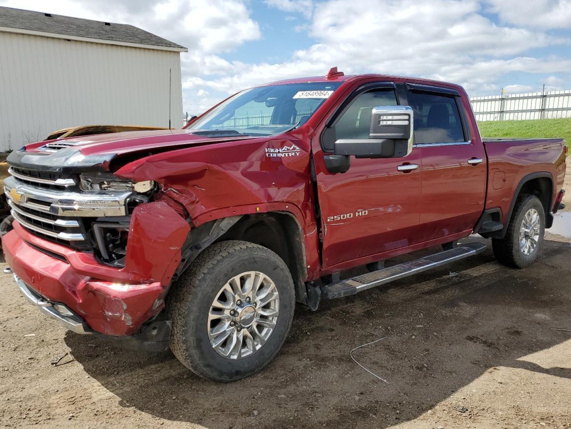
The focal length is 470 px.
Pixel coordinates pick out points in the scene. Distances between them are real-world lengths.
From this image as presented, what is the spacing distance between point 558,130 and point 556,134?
158cm

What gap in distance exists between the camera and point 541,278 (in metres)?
5.53

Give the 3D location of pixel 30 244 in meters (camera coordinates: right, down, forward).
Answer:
(-1.74, 0.21, 3.22)

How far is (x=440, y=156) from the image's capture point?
173 inches

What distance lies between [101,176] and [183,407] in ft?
4.87

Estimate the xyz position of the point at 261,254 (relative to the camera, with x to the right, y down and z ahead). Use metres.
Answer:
(-0.16, 0.26, 3.16)

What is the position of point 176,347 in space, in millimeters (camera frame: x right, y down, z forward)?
(-679, 825, 2933)

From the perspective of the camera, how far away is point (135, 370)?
11.0ft

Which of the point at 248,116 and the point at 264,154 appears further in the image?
the point at 248,116

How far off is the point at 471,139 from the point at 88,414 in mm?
4207

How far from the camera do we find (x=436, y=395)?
10.1 feet

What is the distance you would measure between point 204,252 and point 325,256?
3.40 ft

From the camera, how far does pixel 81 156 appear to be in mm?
2740

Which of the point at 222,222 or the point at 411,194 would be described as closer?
the point at 222,222

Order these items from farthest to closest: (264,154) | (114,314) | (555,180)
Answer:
(555,180)
(264,154)
(114,314)

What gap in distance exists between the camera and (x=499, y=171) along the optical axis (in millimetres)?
5118

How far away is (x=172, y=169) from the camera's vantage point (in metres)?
2.70

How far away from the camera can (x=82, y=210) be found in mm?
2678

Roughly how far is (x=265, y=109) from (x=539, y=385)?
2.98m

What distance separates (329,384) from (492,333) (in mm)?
1711

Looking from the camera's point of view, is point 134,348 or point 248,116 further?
point 248,116

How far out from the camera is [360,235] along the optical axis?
12.5ft

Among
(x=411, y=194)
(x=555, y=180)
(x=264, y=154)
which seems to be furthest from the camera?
(x=555, y=180)
